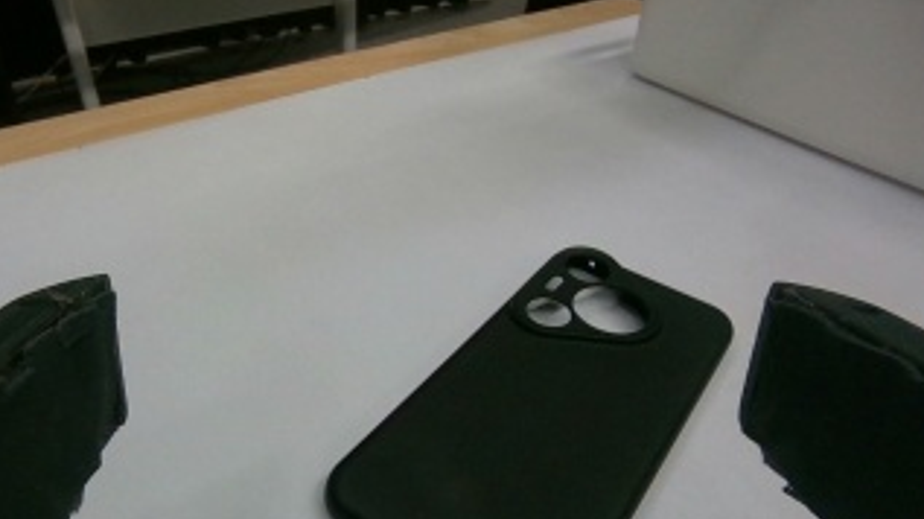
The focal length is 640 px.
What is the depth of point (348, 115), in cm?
40.6
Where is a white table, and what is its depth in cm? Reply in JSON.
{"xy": [310, 205], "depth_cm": 32.3}
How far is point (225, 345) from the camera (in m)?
0.25
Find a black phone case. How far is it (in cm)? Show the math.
Pixel: (537, 441)
Opposite edges: (430, 376), (641, 495)
Size in pixels = sqrt((641 - 430)^2 + (495 - 376)^2) = 242 px
Actual size: about 7.5 cm
Depth = focal length * actual size / size in pixels = 640 * 7.5 / 242 = 19.8 cm
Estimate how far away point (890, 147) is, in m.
0.34
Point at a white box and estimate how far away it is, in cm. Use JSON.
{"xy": [820, 62], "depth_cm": 35.1}
